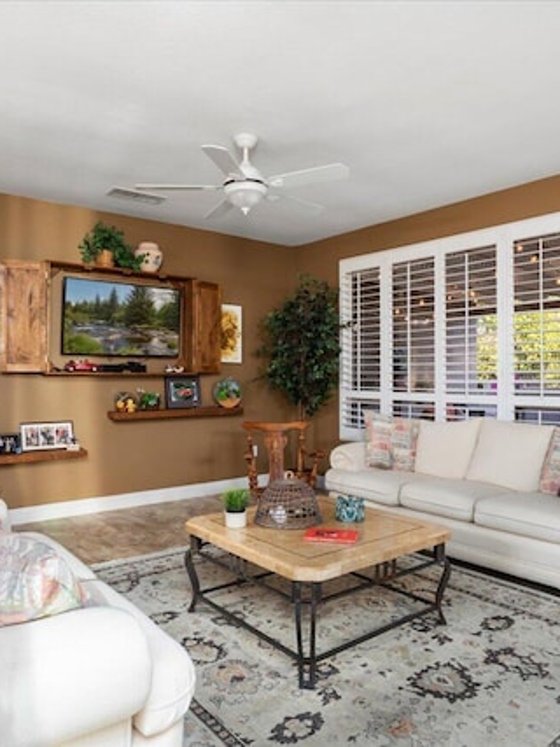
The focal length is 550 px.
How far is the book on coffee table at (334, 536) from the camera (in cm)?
264.5
